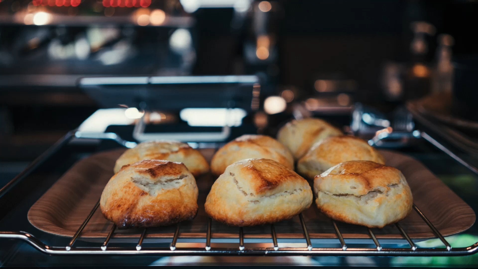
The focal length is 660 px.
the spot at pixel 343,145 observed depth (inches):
21.1
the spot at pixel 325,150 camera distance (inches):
21.1
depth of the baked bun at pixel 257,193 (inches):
18.4
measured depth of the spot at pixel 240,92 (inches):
26.1
